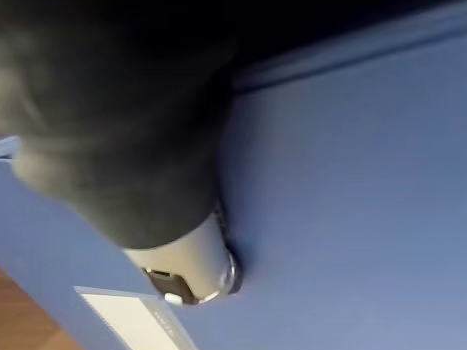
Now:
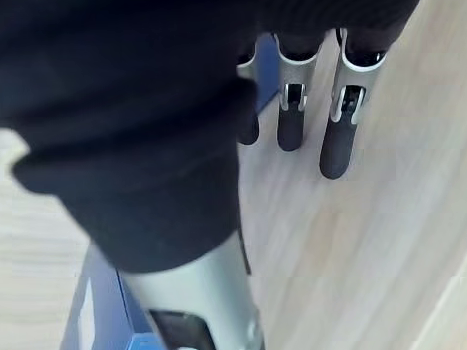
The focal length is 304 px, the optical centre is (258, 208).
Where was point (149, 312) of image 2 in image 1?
on the gripper
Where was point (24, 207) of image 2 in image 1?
hidden
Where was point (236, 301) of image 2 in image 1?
moved
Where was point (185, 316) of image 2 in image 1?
on the gripper
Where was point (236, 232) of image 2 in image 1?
on the gripper
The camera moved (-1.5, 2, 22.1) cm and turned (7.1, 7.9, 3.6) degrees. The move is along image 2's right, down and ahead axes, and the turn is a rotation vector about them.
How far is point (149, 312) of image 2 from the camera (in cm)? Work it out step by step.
Same point in image 1: it moves with the camera, so can't triangulate
Estimated depth ≈ 6.9 cm
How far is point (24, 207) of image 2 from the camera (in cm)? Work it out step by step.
Same point in image 1: hidden, so can't triangulate
Estimated depth ≈ 34.1 cm
